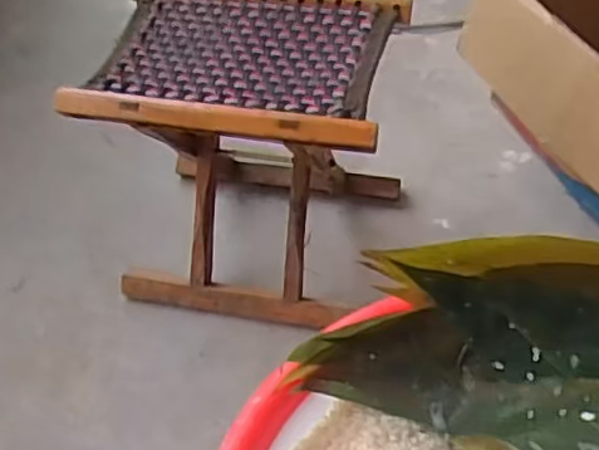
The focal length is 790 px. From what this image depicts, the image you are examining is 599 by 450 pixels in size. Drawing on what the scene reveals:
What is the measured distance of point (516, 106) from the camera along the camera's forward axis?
3.471 ft

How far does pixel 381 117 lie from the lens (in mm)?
1288

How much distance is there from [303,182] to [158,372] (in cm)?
29.3

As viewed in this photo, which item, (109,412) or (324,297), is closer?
(109,412)

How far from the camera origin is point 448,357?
0.552 meters

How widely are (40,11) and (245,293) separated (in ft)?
2.939

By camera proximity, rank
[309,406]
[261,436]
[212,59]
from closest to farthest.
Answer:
[261,436] → [309,406] → [212,59]

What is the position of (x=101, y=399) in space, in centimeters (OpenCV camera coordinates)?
(-24.0, 21.0, 94.8)

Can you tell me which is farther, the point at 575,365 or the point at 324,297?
the point at 324,297

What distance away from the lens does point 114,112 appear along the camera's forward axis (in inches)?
31.20

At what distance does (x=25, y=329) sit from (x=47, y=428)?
0.145 m

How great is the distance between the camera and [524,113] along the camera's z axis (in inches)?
41.06

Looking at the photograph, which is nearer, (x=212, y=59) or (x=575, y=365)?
(x=575, y=365)

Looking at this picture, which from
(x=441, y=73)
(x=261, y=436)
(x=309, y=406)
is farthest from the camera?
(x=441, y=73)

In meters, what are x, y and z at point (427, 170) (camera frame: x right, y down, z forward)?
(0.194, -0.083, 1.198)

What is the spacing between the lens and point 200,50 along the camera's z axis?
2.887ft

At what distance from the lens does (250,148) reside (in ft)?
3.280

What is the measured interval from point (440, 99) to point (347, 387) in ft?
2.843

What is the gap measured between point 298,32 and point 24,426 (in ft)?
1.827

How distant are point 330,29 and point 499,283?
43.7cm

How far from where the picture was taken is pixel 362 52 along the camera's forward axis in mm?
849

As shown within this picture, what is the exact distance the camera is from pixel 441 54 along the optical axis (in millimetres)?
1397

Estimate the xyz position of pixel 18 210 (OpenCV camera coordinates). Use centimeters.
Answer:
(-47.6, -2.5, 132.3)
